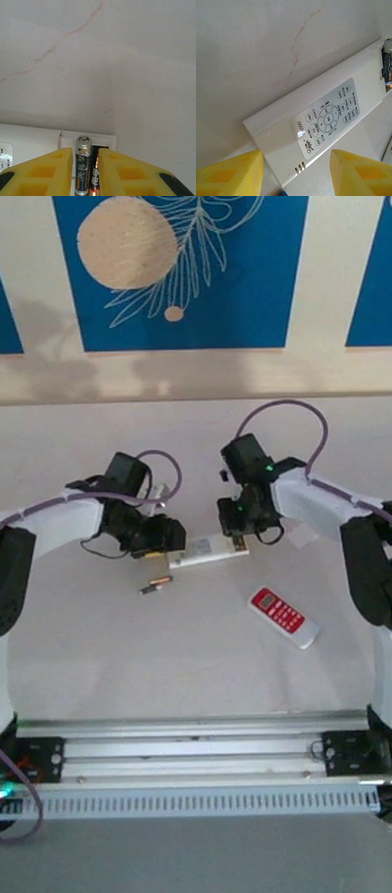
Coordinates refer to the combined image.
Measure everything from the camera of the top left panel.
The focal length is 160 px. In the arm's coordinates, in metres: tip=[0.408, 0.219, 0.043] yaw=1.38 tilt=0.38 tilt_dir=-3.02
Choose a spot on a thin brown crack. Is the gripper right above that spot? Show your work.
Thin brown crack: at (37, 60)
Going straight down, the gripper lands at: (87, 151)
Gap right in the image ~ -0.040 m
Gap up in the image ~ 0.059 m
Image right, in the arm's axes = (cos(yaw), sin(yaw)) = (cos(1.38), sin(1.38)) = (0.190, 0.982)
Image up, in the arm's axes = (-sin(yaw), cos(yaw)) = (-0.982, 0.190)
Move = gap right * image right + gap up * image up = -0.040 * (0.190, 0.982) + 0.059 * (-0.982, 0.190) = (-0.066, -0.028) m
Target = tip + move = (0.408, 0.219) + (-0.066, -0.028) = (0.342, 0.191) m
Length of the move = sqrt((-0.066)**2 + (-0.028)**2) = 0.072 m
Lined up (within 0.02 m)? 0.072 >= 0.02, so no
